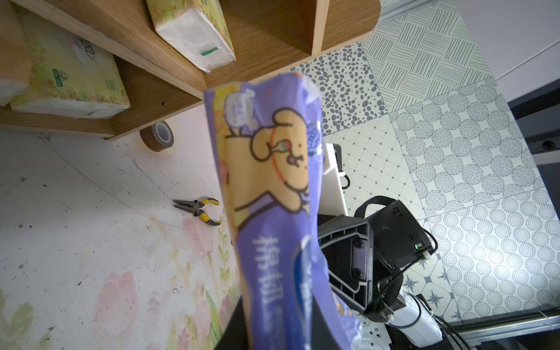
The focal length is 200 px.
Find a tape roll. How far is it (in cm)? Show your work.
Position in the image: (156, 135)
Edges: (144, 143), (171, 131)
Apparent span = √((171 − 144)² + (143 − 131)²) = 30 px
True span ≈ 5.6 cm
Distance = focal length × true span ÷ apparent span = 200 × 5.6 ÷ 30 = 37.3 cm
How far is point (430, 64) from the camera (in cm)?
69.0
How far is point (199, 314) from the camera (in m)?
0.373
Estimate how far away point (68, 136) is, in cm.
24.6
